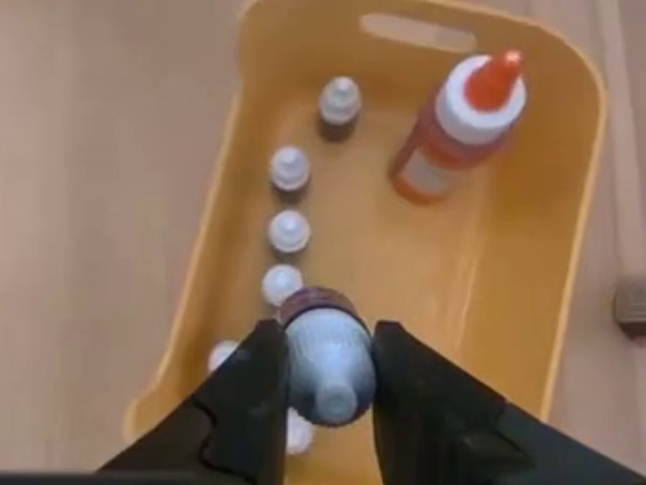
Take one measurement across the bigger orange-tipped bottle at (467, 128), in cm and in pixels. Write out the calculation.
Physical span ≈ 2.9 cm
Edge pixels: (431, 100), (495, 150)
Span in the image = √((495 − 431)² + (150 − 100)²) = 81 px
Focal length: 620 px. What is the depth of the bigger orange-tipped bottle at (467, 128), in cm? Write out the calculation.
Depth = focal length × physical span ÷ span in the image = 620 × 2.9 ÷ 81 = 22.2 cm
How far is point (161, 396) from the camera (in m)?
0.245
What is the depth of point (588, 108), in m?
0.228
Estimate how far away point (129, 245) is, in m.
0.307
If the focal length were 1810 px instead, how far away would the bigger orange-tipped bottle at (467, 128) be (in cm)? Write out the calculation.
Depth = focal length × physical span ÷ span in the image = 1810 × 2.9 ÷ 81 = 64.8 cm
